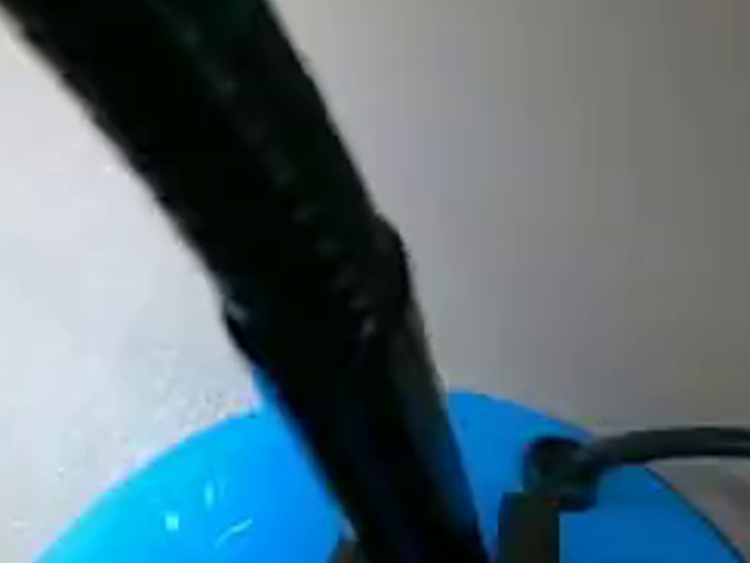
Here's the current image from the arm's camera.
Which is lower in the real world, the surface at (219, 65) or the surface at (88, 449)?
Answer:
the surface at (88, 449)
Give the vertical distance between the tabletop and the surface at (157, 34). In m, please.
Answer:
~0.153 m
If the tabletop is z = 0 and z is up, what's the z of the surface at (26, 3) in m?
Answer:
~0.157 m
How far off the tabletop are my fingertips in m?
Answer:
~0.038 m
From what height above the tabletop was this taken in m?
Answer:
~0.198 m
